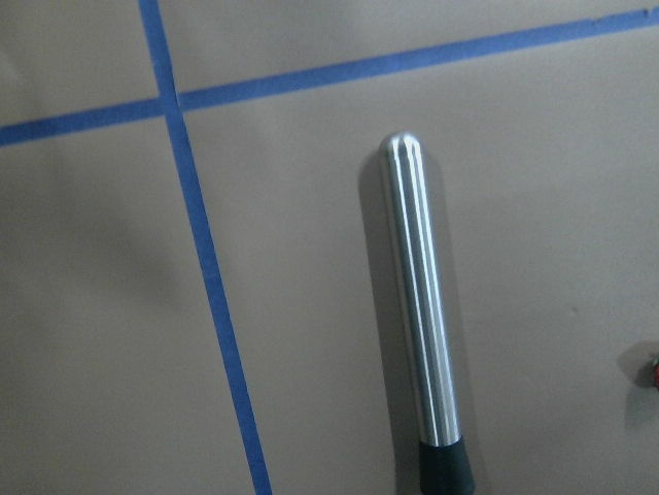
3D distance between the spot at pixel (286, 118) and the spot at pixel (347, 338):
13 centimeters.
depth reading for the spot at pixel (299, 300):
27 centimeters.
the spot at pixel (286, 118) depth from viewpoint:
26 centimeters.
depth reading for the spot at pixel (524, 187):
27 centimeters.
estimated depth of the spot at pixel (635, 46):
27 centimeters.
viewer distance to the spot at pixel (647, 401):
30 centimeters.
